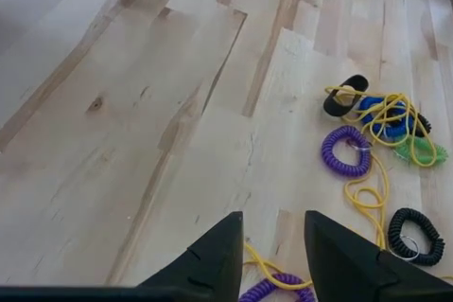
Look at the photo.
- Is the gap between the fingertips and the black coil at (x=427, y=259) smaller than 0.5 meters? (Y/N)
- Y.
- How far does the purple coil at (x=347, y=132) sit to either side of the jaws? I need it in m.
- 0.087 meters right.
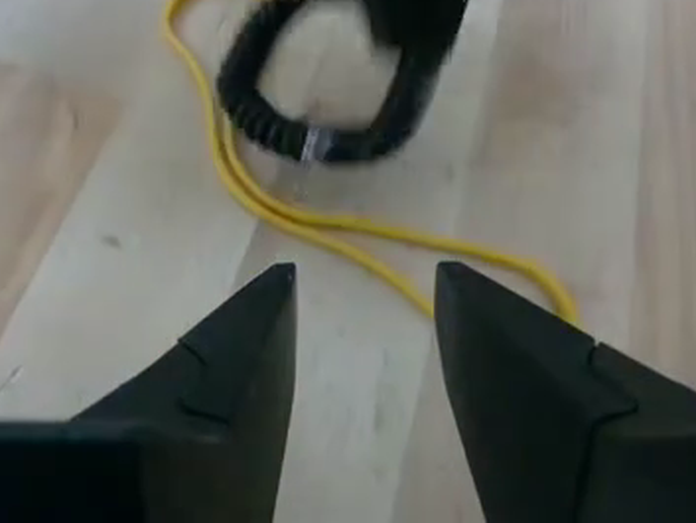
- Is the gap between the fingertips and the black coil smaller than 0.08 meters? (Y/N)
- Y.
